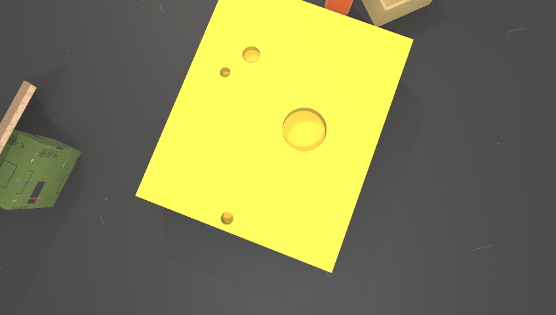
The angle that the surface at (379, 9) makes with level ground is 90°.
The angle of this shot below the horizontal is 84°.
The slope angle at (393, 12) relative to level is 90°.
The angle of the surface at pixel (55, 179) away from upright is 0°.
